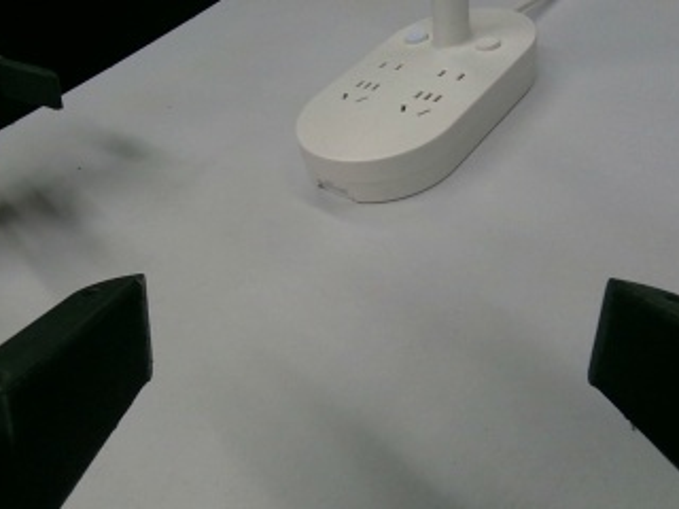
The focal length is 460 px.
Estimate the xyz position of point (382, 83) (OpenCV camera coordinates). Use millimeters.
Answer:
(26, -105, 284)

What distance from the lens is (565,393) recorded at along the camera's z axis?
0.167m

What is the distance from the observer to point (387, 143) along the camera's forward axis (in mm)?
242

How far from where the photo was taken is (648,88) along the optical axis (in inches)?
10.48

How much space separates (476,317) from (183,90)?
361 millimetres

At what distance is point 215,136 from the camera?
355mm

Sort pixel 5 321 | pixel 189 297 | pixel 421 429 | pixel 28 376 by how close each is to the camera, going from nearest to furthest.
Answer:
pixel 28 376 → pixel 421 429 → pixel 189 297 → pixel 5 321

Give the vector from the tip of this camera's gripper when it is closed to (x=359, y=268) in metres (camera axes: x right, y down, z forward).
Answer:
(0.005, 0.000, 0.118)

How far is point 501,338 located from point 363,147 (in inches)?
4.70

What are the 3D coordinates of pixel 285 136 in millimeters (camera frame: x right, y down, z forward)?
(-39, -85, 330)

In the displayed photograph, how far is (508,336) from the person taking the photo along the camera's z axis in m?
0.187

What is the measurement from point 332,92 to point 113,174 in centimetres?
19.0

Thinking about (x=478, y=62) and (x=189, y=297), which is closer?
(x=189, y=297)

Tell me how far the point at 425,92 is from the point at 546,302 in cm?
13.9

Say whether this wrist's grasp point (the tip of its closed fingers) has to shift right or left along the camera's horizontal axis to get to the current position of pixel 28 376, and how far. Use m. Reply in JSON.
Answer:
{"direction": "left", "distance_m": 0.046}

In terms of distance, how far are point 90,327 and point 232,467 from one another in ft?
0.423

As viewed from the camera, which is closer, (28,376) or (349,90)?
(28,376)

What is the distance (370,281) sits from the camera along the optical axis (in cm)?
22.4

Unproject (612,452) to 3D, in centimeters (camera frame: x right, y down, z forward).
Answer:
(8.8, 6.4, 15.1)

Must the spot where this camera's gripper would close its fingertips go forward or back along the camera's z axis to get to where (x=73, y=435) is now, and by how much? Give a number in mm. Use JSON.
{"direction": "back", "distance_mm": 45}

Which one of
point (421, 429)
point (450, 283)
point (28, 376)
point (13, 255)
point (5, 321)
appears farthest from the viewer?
point (13, 255)

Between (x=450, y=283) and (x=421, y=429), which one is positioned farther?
(x=450, y=283)

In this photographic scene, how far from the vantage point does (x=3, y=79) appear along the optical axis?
11.70 inches

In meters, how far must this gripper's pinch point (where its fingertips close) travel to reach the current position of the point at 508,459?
0.093

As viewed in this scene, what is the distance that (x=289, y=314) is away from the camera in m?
0.222

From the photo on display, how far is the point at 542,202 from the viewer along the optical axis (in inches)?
9.04

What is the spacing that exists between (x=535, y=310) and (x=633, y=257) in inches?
1.88
